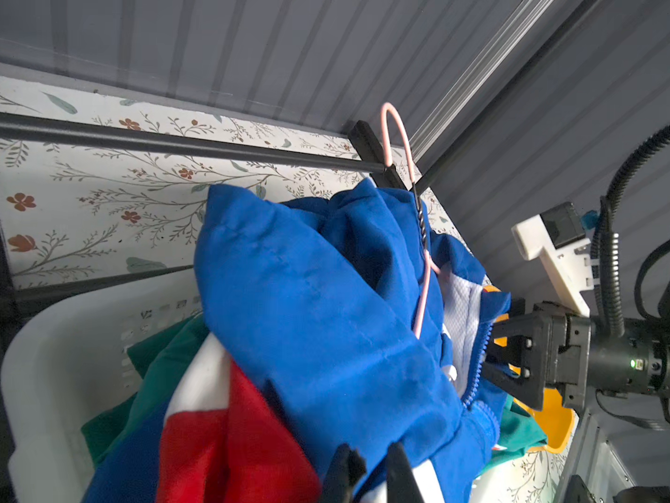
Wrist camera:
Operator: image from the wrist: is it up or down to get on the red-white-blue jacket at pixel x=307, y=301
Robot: up
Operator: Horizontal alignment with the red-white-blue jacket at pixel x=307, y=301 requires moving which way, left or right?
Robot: left
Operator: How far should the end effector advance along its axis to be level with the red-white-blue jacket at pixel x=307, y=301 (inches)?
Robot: approx. 1.9 inches
